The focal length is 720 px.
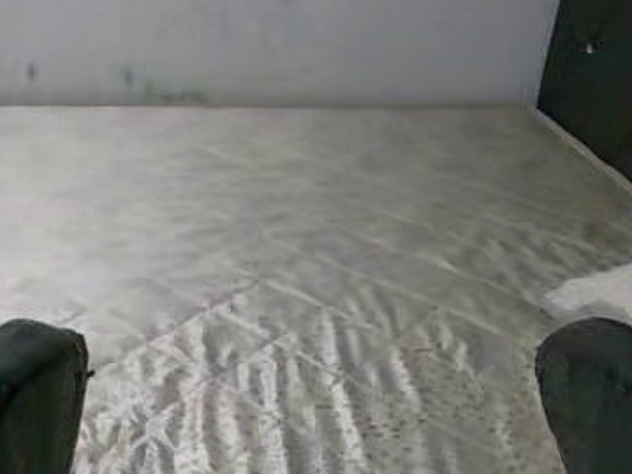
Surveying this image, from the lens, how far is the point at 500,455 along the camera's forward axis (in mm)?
650

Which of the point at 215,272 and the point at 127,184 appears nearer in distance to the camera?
the point at 215,272

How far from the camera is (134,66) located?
138.1 cm

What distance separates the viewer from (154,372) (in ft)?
2.328

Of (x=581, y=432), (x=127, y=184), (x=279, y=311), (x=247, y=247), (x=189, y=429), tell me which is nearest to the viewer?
(x=581, y=432)

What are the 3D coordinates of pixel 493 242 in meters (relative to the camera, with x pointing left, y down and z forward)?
(-0.241, 0.010, 1.001)

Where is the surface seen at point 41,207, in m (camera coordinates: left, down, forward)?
(0.395, -0.043, 1.006)

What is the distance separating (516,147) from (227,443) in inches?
34.19

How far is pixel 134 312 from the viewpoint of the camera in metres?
0.796

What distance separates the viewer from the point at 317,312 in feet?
2.700

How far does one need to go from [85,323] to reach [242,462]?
0.887ft

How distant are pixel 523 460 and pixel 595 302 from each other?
8.17 inches

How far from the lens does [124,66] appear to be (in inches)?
54.24

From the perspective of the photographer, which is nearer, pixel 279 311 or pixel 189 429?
pixel 189 429

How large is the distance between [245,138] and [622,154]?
24.53 inches

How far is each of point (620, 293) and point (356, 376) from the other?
282 millimetres

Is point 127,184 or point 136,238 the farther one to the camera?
point 127,184

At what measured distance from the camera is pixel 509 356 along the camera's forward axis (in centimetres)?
77.9

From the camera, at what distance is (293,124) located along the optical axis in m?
1.344

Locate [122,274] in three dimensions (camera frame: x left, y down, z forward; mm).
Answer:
(239, 46, 864)

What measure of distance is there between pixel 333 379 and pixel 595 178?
0.696 meters

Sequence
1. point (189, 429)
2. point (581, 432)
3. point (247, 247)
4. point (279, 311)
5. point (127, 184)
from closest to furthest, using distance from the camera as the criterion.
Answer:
1. point (581, 432)
2. point (189, 429)
3. point (279, 311)
4. point (247, 247)
5. point (127, 184)

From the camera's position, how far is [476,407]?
70.3 centimetres
